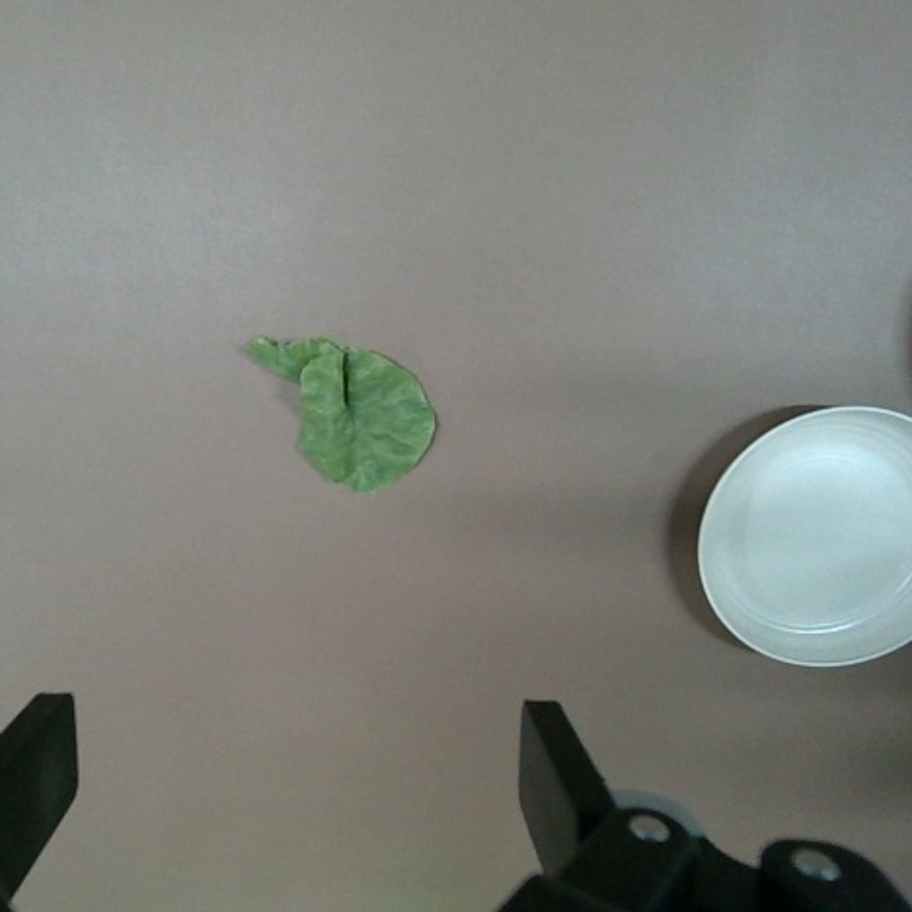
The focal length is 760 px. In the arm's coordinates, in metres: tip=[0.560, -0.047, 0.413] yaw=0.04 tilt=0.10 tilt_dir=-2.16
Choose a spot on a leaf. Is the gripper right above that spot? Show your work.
Leaf: at (369, 419)
Spot straight below the gripper: (365, 444)
Error right in the picture ≈ 0.003 m
Error up in the picture ≈ 0.019 m
Picture right, in the arm's axes = (cos(yaw), sin(yaw)) = (cos(0.04), sin(0.04)) = (0.999, 0.040)
Picture up, in the arm's axes = (-sin(yaw), cos(yaw)) = (-0.040, 0.999)
Move = error right × picture right + error up × picture up = 0.003 × (0.999, 0.040) + 0.019 × (-0.040, 0.999) = (0.002, 0.019) m
New position = tip + move = (0.560, -0.047) + (0.002, 0.019) = (0.562, -0.028) m
Length of the move = √(0.002² + 0.019²) = 0.019 m
Lined up (within 0.02 m)? 0.019 < 0.02, so yes
